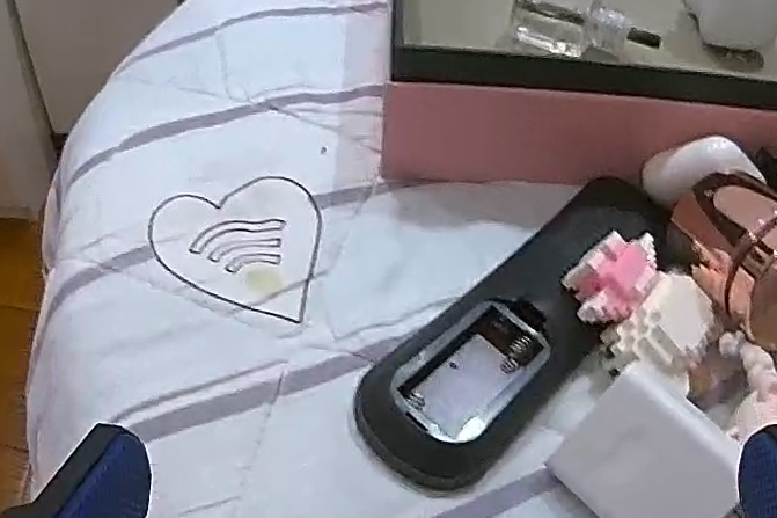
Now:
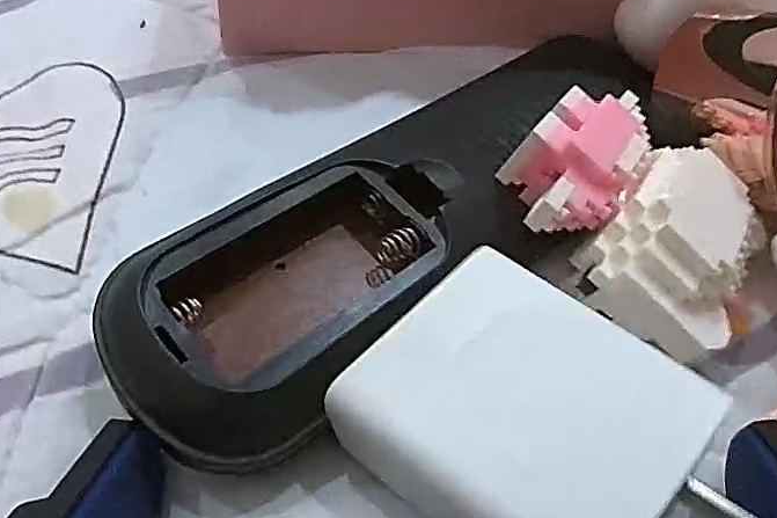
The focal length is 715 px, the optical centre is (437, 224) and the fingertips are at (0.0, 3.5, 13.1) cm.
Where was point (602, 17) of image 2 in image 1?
[634, 167]
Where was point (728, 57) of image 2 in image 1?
[716, 213]
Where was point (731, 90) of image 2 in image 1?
[713, 237]
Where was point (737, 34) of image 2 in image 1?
[719, 201]
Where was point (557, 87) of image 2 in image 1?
[603, 226]
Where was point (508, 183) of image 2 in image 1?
[569, 288]
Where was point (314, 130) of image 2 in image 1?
[448, 246]
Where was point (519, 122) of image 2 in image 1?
[579, 253]
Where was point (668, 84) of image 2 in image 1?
[678, 220]
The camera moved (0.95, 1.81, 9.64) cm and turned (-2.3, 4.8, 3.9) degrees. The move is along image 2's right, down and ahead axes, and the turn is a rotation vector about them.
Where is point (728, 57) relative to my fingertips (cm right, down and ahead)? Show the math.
Same point in image 1: (716, 213)
Lens distortion: too large to triangulate
Estimated depth ≈ 14.3 cm
Right of the camera ≈ 6.3 cm
Down from the camera ≈ -3.6 cm
From the fingertips = (right, down, depth) − fingertips = (6.3, -3.6, 14.3) − (0.0, 3.5, 13.1) = (6.3, -7.1, 1.2) cm
Would closing now pinch that exact spot? no
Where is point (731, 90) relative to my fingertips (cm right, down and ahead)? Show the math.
Same point in image 1: (713, 237)
Lens distortion: too large to triangulate
Estimated depth ≈ 13.9 cm
Right of the camera ≈ 6.1 cm
Down from the camera ≈ -2.8 cm
From the fingertips = (right, down, depth) − fingertips = (6.1, -2.8, 13.9) − (0.0, 3.5, 13.1) = (6.1, -6.3, 0.8) cm
Would closing now pinch that exact spot? no
